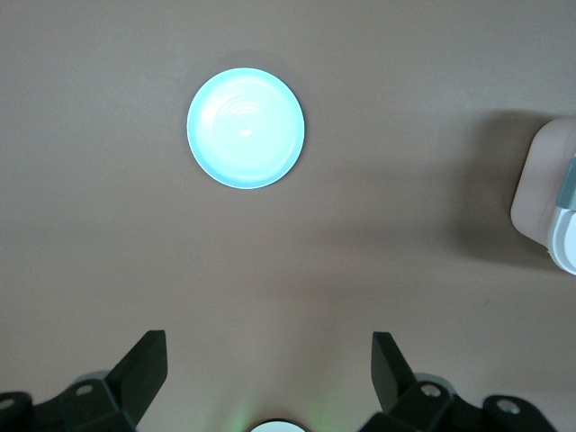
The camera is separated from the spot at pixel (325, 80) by 551 millimeters.
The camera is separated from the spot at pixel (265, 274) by 628 millimeters.
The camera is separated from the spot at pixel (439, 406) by 98 millimeters.
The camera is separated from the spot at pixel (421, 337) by 653 millimeters.
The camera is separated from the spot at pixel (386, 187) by 589 millimeters.
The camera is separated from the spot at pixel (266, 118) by 558 millimeters.
